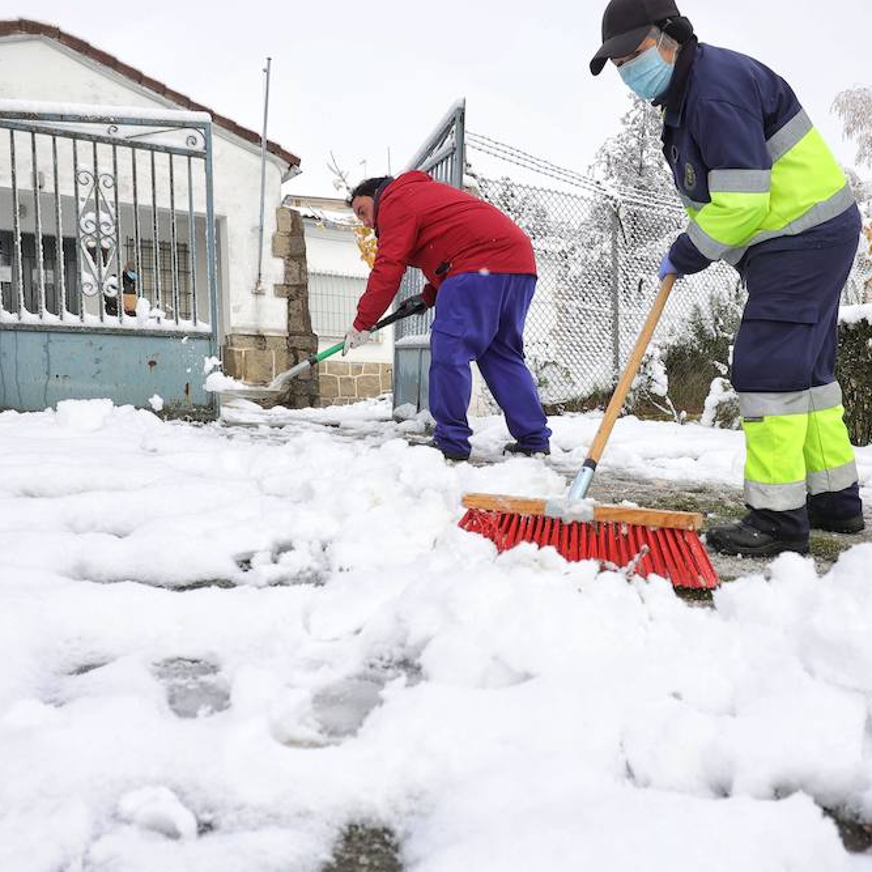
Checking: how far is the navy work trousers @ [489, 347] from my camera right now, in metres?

Roughly 4.656 m.

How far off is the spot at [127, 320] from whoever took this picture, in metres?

5.415 m.

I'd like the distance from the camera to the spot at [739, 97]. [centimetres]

About 307.4 cm.

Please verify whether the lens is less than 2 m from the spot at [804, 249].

no

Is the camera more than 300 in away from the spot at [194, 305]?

no

